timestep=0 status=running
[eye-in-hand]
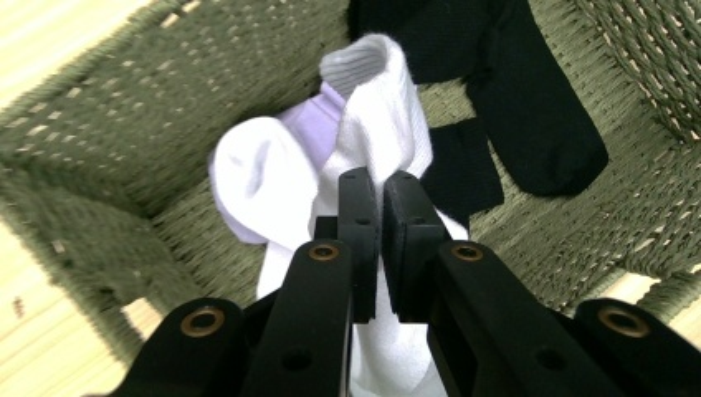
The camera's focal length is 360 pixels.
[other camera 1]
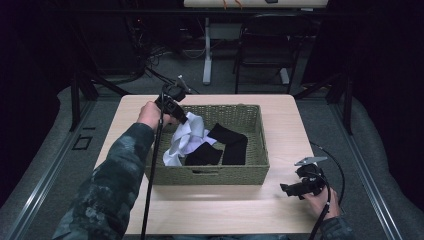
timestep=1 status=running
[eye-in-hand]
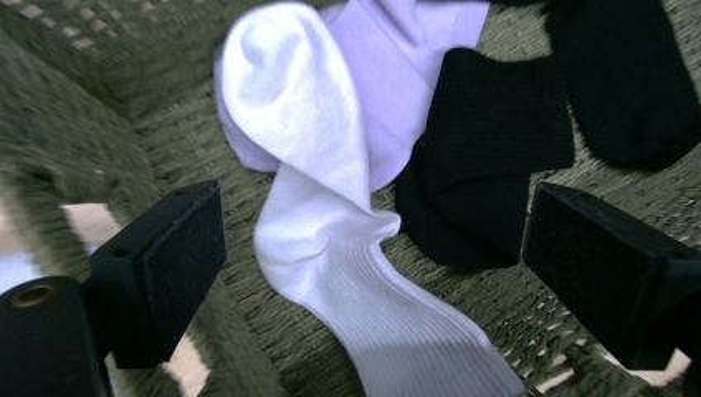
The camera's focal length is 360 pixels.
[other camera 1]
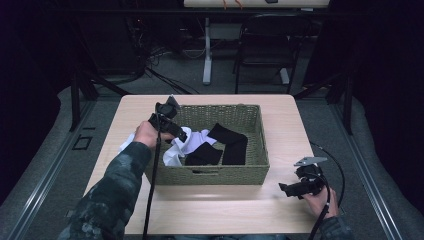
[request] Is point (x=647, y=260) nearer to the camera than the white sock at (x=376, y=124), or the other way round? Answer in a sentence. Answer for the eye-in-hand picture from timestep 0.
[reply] I'd say the white sock at (x=376, y=124).
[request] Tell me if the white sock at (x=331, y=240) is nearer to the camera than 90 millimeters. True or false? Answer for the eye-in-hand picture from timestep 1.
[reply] false
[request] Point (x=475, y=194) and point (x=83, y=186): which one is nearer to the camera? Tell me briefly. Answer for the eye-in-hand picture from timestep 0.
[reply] Looks like point (x=83, y=186).
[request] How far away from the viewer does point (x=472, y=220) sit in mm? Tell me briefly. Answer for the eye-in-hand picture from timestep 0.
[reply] Approximately 281 millimeters.
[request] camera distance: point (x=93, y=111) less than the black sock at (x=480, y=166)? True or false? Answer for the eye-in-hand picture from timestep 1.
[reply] true
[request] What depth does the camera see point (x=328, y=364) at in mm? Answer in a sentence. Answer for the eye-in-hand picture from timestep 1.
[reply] It's 216 millimeters away.
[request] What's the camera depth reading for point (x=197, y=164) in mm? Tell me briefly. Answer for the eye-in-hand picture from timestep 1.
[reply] Approximately 207 millimeters.
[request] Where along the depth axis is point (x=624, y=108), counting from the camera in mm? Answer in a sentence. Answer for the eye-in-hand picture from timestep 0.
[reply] It's about 295 millimeters away.
